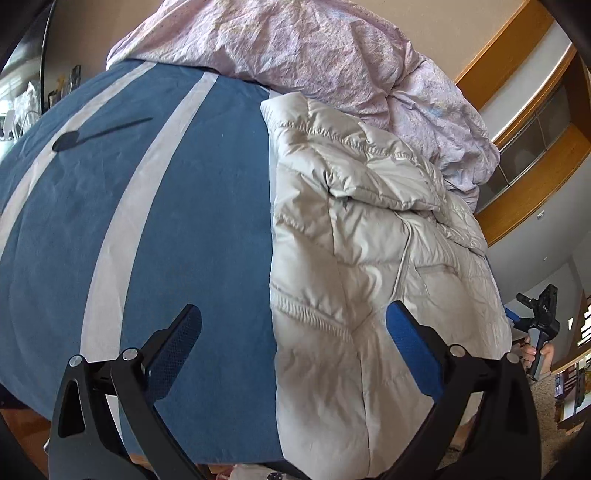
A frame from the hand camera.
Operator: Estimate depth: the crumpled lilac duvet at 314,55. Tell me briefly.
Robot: 12.6 in from the camera.
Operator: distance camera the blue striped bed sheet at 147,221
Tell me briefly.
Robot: Somewhere near 5.2 in.
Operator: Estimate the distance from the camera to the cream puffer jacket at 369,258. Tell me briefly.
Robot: Roughly 7.4 in.
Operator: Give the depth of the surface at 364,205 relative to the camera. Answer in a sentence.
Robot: The surface at 364,205 sits about 8.6 in away.
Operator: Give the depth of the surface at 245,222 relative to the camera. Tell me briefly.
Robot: About 6.8 in.
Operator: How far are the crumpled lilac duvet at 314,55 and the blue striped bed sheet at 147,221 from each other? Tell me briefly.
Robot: About 15.9 in.
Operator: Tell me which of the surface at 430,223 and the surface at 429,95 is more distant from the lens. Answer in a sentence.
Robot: The more distant is the surface at 429,95.
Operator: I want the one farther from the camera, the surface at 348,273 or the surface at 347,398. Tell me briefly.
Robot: Probably the surface at 348,273.
